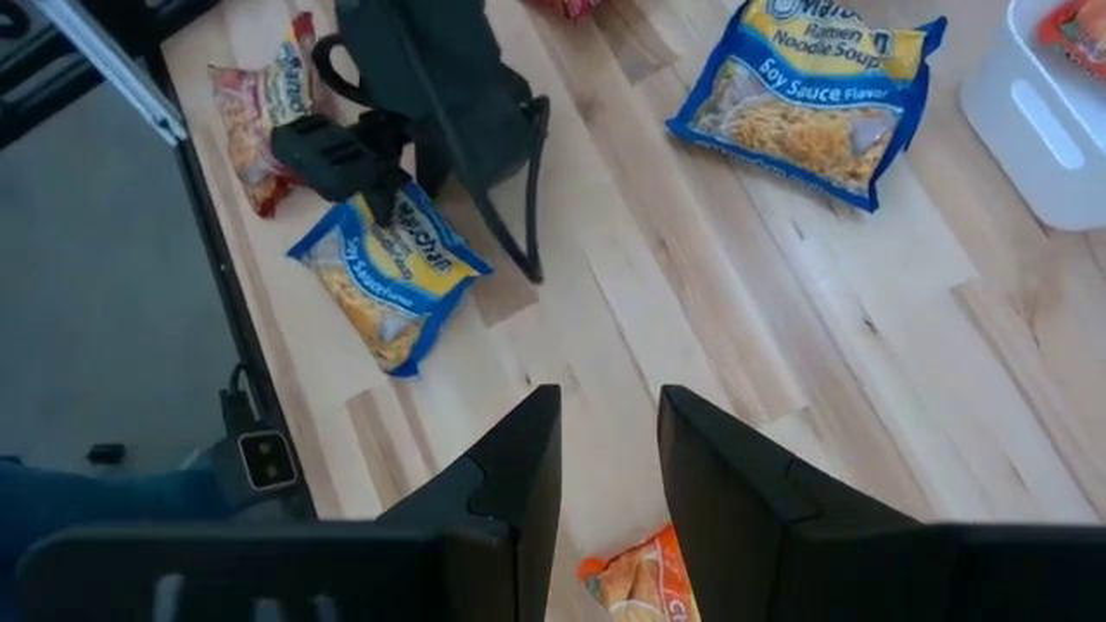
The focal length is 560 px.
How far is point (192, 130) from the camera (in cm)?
51.3
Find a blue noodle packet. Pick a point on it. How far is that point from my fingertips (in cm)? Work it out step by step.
Where the fingertips would meet: at (615, 410), depth ≈ 10.9 cm
Blue noodle packet: at (389, 266), depth ≈ 40.3 cm
Forward = object depth - fingertip depth = 40.3 - 10.9 = 29.4 cm
Right of the fingertips ≈ -13.3 cm
Down from the fingertips ≈ -5.3 cm
Straight-line distance = sqrt(forward^2 + right^2 + down^2) = sqrt(29.4^2 + (-13.3)^2 + (-5.3)^2) = 32.7 cm
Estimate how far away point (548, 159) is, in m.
0.431
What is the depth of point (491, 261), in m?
0.430
